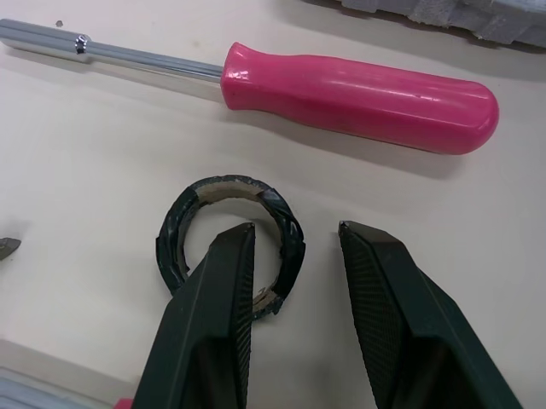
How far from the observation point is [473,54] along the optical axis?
0.12 m

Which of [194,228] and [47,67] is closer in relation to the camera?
[194,228]

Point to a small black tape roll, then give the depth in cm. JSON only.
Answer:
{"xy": [292, 247], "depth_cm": 9.7}

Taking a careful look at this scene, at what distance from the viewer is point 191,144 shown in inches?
4.79

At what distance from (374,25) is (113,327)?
0.468 feet

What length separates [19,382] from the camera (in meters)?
0.10

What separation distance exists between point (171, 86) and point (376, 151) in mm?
81

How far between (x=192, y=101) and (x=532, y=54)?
129 millimetres

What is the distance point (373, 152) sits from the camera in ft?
0.38

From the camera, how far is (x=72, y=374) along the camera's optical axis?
10.2cm

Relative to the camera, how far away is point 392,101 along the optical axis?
100mm

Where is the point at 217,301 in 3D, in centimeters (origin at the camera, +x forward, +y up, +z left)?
(6.4, -1.8, 1.0)

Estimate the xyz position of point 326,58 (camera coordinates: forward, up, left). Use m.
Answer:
(0.107, 0.047, -0.018)

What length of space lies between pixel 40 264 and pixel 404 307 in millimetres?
115

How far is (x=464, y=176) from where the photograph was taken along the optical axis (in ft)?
0.37

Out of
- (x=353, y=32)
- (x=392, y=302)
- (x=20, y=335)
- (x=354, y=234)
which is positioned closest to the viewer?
(x=392, y=302)

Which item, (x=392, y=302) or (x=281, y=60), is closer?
(x=392, y=302)

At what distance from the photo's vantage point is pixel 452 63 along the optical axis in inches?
4.81
